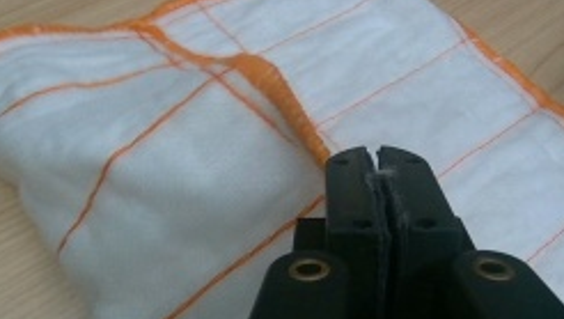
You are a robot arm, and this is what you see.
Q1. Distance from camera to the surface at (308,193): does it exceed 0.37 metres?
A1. no

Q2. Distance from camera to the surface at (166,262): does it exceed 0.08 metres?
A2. yes

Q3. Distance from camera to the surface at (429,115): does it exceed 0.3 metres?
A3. no

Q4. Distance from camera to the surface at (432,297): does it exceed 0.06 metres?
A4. yes

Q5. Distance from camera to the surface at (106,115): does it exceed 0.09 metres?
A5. yes

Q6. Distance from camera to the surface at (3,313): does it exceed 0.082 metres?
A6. yes

